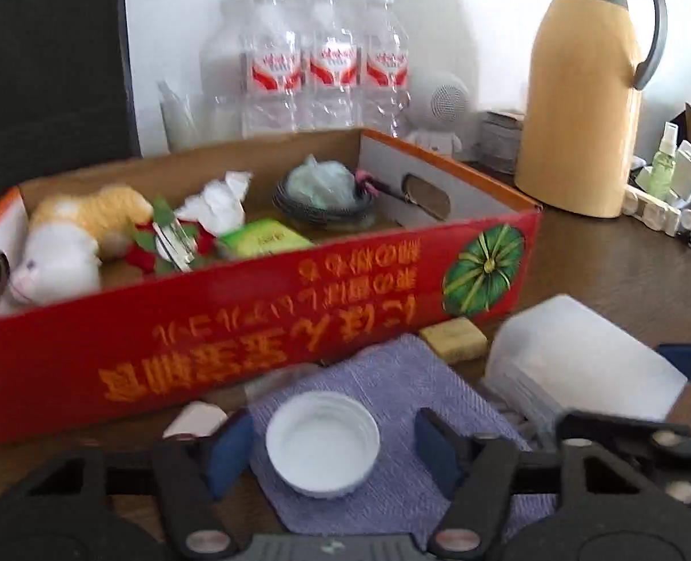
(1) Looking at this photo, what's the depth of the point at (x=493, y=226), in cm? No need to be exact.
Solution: Roughly 21 cm
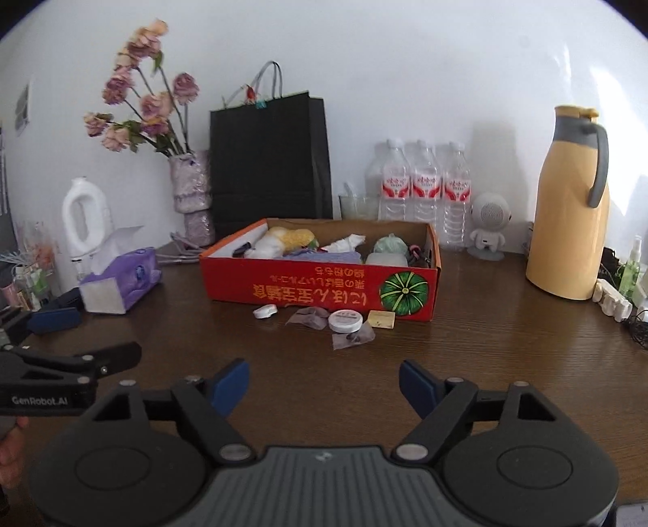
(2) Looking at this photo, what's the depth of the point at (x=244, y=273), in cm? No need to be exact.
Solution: Roughly 39 cm
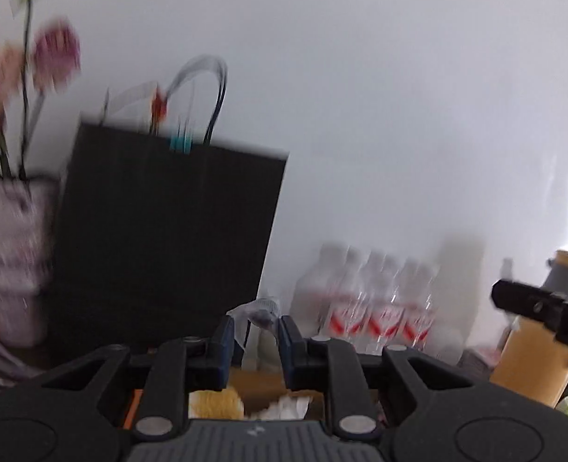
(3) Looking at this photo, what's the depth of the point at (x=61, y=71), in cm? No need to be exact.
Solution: Roughly 27 cm
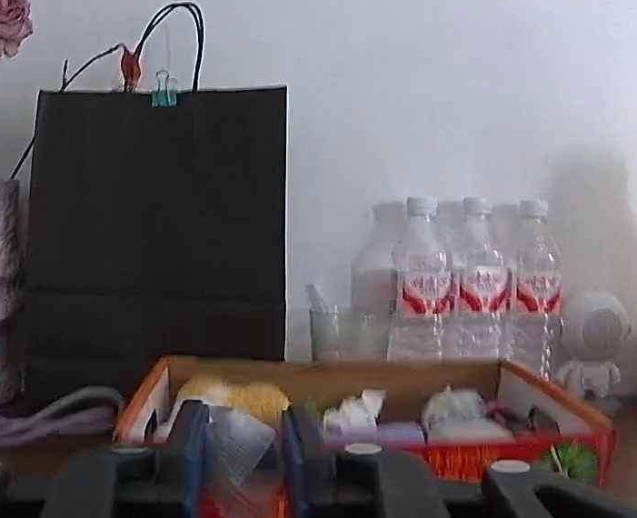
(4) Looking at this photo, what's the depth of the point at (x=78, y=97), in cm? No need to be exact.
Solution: Roughly 62 cm
